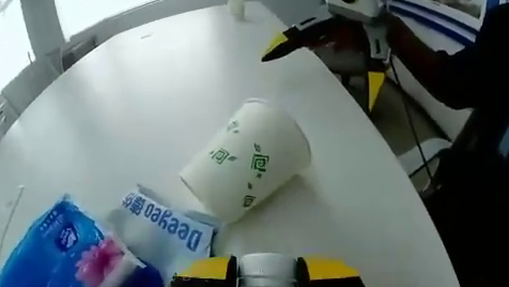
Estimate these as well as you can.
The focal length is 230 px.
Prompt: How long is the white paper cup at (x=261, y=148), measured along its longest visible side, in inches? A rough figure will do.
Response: Roughly 3 inches.

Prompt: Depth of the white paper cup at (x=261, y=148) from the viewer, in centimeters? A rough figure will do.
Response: Approximately 15 centimeters.

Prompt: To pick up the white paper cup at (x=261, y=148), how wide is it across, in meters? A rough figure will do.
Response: It measures about 0.06 meters.

